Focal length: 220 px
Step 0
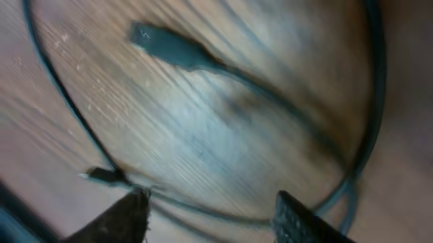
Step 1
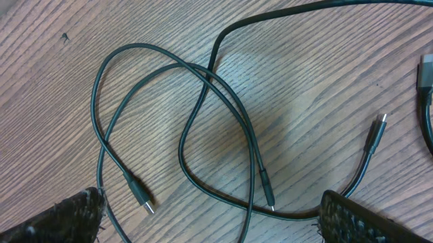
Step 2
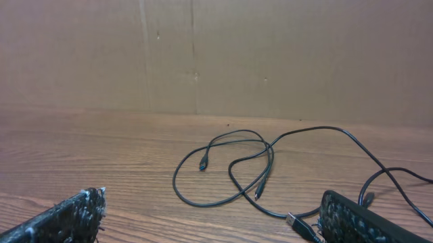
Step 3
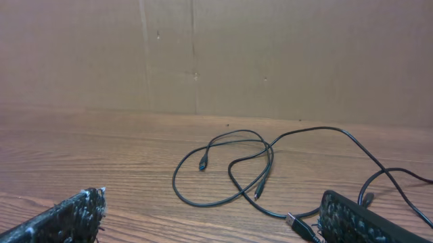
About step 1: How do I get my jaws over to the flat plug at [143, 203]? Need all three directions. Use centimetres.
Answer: left by 7.1, then down by 9.4, then forward by 9.0
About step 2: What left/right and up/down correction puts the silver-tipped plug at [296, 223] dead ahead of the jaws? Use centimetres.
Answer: right by 10.9, then down by 17.6
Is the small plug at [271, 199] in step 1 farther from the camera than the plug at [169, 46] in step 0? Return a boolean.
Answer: True
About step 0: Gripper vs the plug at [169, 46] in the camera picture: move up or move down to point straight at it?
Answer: up
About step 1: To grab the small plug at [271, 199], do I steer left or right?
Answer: right
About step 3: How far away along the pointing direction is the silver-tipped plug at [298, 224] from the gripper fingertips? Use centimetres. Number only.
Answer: 13.7
